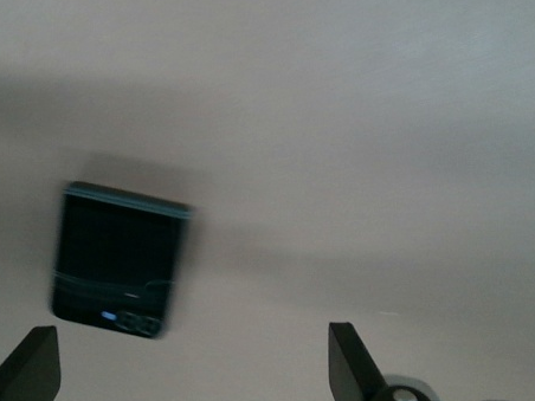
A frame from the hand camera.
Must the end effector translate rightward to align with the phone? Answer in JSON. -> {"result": false}
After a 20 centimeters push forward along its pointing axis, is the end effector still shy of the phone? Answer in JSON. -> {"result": false}
